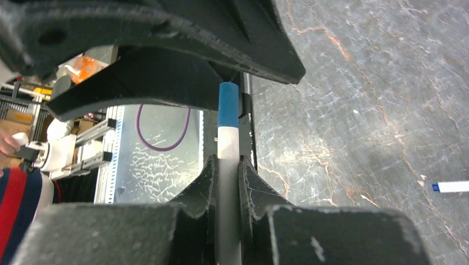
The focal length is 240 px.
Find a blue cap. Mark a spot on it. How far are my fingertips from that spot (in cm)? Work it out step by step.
Where the fingertips would meet: at (230, 160), depth ≈ 15.0 cm
Blue cap: at (228, 97), depth ≈ 15.1 cm
Forward = object depth − fingertip depth = 15.1 − 15.0 = 0.1 cm
Right of the fingertips ≈ -0.1 cm
Down from the fingertips ≈ -3.9 cm
Straight-line distance = √(forward² + right² + down²) = √(0.1² + (-0.1)² + (-3.9)²) = 3.9 cm
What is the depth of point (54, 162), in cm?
83.5
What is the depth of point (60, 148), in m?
0.864
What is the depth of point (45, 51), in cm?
7.3
